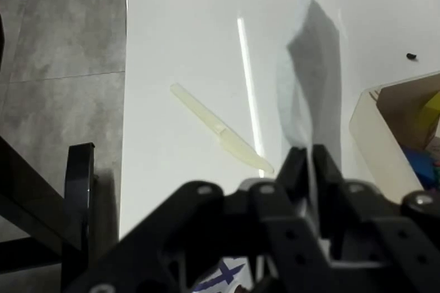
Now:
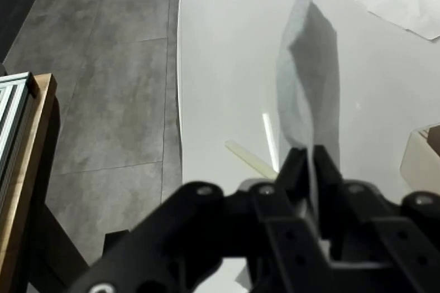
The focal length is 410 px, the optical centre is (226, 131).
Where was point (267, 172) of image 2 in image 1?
[213, 124]
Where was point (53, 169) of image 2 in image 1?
[13, 75]
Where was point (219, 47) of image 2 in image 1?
out of view
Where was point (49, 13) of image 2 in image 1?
out of view
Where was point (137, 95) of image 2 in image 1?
out of view
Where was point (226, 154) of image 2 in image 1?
[172, 99]
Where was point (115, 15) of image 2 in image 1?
out of view
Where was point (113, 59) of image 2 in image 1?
out of view
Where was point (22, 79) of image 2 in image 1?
out of view
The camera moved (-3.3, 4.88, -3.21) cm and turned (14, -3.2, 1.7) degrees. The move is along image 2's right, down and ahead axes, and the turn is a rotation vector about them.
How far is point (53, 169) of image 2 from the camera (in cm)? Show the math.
In image 1: (13, 75)
Lens distortion: small
Corrected for the turn = (13, 75) rotated by (-14, 3.2, -1.7) degrees = (42, 182)
Parallax in y = 182 - 169 = 13 px
Pixels from centre = 182 - 131 = 51 px
Depth = (focal length · move down - pixels from centre · move ahead) / parallax = (410 · 4.88 - 51 · (-3.21)) / 13 = (2000.8 - (-163.71)) / 13 = 2164.51 / 13 = 166.5 cm
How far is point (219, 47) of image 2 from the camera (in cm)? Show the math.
In image 1: out of view, so can't triangulate
Depth by eye ≈ 63.0 cm
